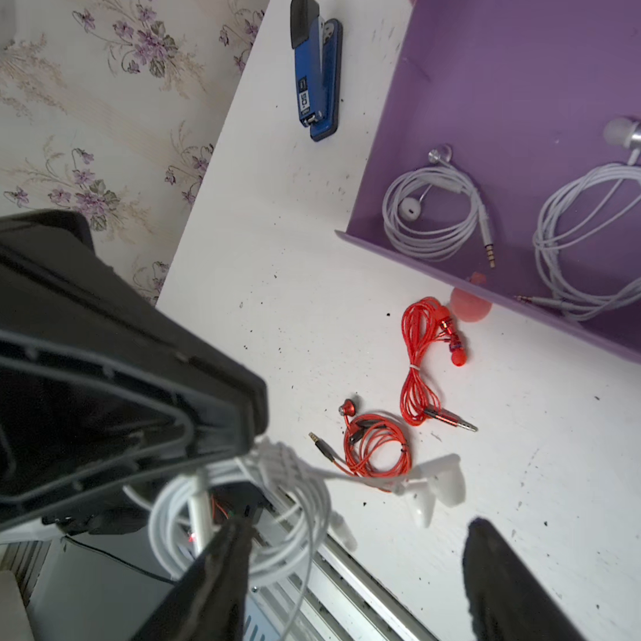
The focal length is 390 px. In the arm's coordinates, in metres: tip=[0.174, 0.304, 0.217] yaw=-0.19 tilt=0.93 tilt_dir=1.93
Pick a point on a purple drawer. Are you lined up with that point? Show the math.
Purple drawer: at (532, 54)
Where the gripper would land if it went straight down: (531, 477)
Error right in the image: about 0.045 m
Error up in the image: about 0.231 m
Image right, in the arm's axes = (cos(yaw), sin(yaw)) = (cos(-0.19), sin(-0.19)) = (0.982, -0.189)
Image up, in the arm's axes = (-sin(yaw), cos(yaw)) = (0.189, 0.982)
Move = error right * image right + error up * image up = 0.045 * (0.982, -0.189) + 0.231 * (0.189, 0.982) = (0.088, 0.218) m
Target = tip + move = (0.174, 0.304) + (0.088, 0.218) = (0.262, 0.522) m
Length of the move = sqrt(0.088^2 + 0.218^2) = 0.235 m
Lined up (within 0.02 m)? 0.235 >= 0.02, so no
